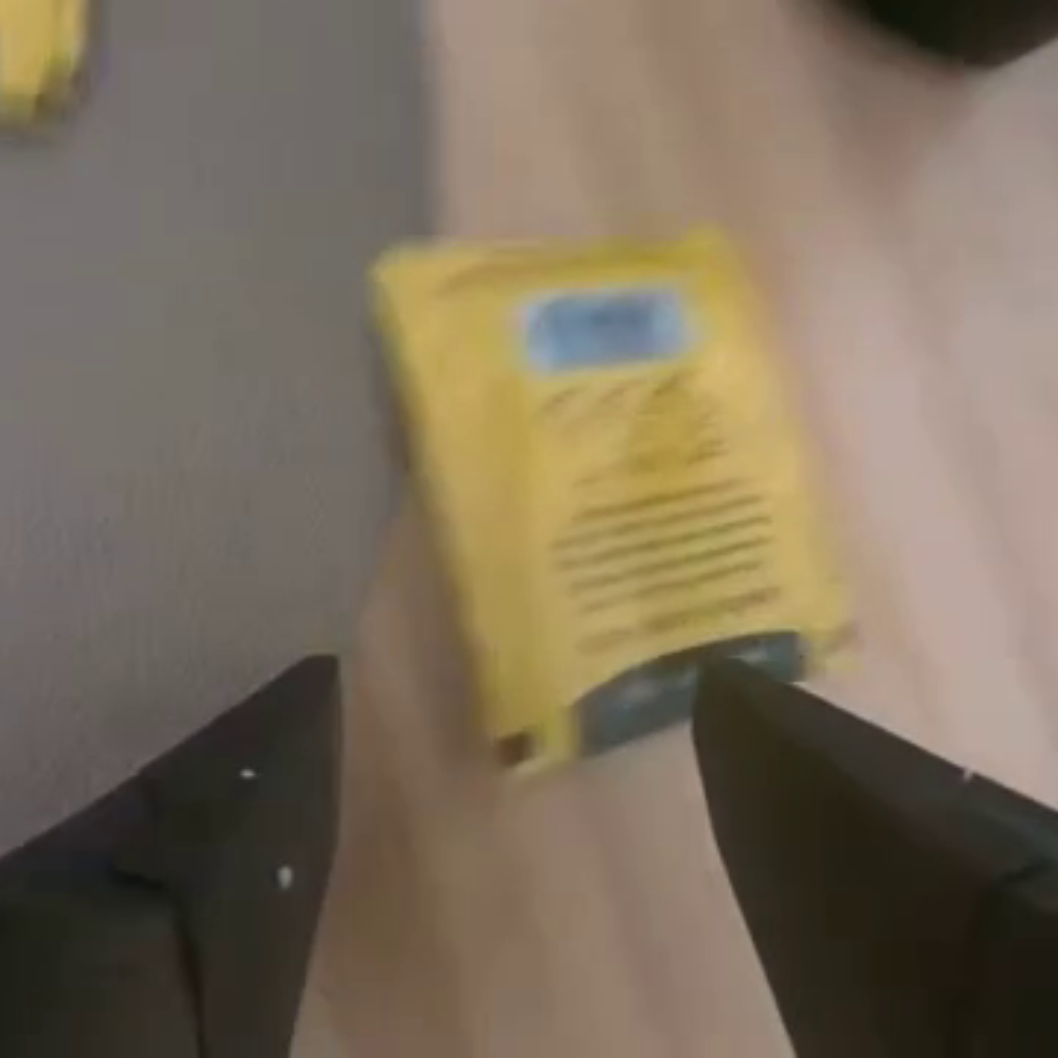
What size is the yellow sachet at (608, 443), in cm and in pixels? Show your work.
Actual size ~ 7.3 cm
Edge pixels: (559, 248), (678, 718)
Apparent size = sqrt((678 - 559)**2 + (718 - 248)**2) = 485 px
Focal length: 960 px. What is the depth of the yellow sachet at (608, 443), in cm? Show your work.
Depth = focal length * actual size / apparent size = 960 * 7.3 / 485 = 14.4 cm
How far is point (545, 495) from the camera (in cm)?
13.5
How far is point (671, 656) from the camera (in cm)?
13.7
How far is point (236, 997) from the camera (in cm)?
6.8
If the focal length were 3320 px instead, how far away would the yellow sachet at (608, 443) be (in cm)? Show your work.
Depth = focal length * actual size / apparent size = 3320 * 7.3 / 485 = 50.0 cm
